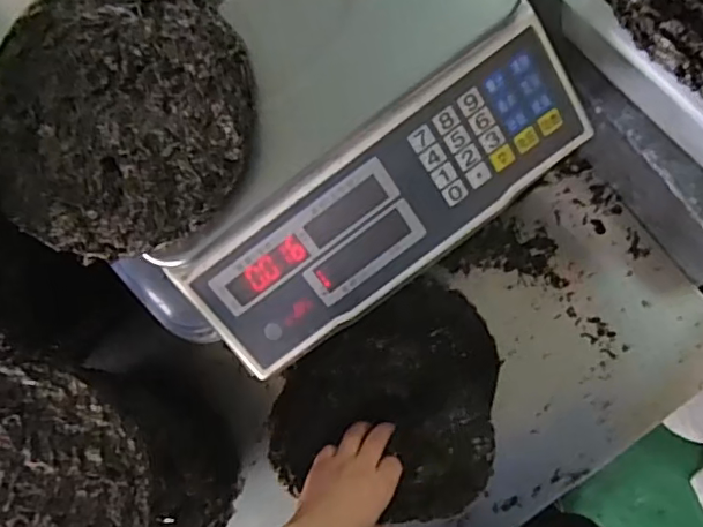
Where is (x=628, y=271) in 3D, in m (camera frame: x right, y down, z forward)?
(0.292, 0.009, 0.715)

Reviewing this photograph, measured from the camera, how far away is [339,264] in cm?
52.0

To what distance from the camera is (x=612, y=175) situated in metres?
0.712

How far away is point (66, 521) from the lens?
455 mm

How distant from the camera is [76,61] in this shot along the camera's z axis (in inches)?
19.12

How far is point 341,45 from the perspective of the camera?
491 mm

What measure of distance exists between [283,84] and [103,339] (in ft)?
1.395

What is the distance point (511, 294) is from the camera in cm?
72.0

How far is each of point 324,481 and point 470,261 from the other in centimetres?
28.5

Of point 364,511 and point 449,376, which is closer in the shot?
point 364,511

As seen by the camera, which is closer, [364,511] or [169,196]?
[169,196]

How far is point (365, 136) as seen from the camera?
494mm

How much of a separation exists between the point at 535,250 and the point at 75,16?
492mm

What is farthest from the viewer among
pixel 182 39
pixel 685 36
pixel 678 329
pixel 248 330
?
pixel 678 329

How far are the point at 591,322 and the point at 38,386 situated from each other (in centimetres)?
53.6

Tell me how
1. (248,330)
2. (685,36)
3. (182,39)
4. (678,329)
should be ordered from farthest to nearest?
(678,329), (248,330), (182,39), (685,36)

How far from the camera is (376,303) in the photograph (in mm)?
541

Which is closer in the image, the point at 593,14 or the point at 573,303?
the point at 593,14

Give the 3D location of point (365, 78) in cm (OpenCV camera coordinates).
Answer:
(1.0, -13.4, 49.0)

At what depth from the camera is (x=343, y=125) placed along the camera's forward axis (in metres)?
0.491

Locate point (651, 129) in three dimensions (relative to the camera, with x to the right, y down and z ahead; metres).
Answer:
(0.278, -0.124, 0.634)

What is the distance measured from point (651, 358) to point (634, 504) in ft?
2.616

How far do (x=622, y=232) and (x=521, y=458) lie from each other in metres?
0.262
